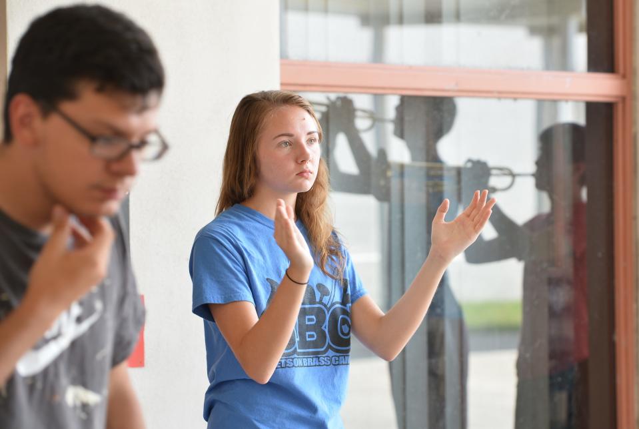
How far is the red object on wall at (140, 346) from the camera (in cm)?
410.8
